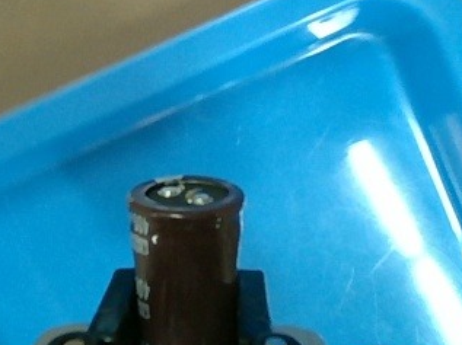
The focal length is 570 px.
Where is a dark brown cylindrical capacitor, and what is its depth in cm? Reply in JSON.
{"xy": [184, 216], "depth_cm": 13.0}
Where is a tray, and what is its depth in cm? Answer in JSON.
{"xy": [346, 96], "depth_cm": 22.1}
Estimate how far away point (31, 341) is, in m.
0.234
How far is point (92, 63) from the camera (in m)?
0.223
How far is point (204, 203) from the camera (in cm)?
13.6
